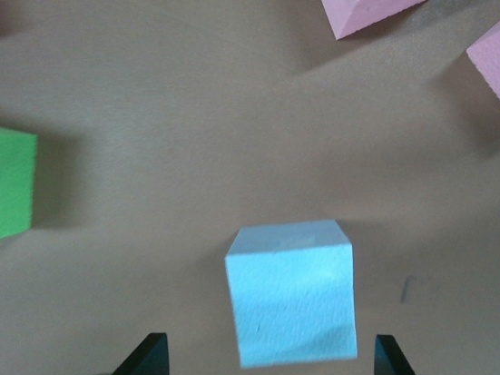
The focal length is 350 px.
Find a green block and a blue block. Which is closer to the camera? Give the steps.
Green block: at (16, 144), depth ~ 19.5 cm
Blue block: at (289, 270), depth ~ 16.3 cm
Compare the depths: 16.3 < 19.5
Answer: blue block
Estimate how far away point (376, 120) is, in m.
0.209
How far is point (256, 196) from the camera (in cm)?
21.7
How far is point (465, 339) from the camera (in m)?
0.240
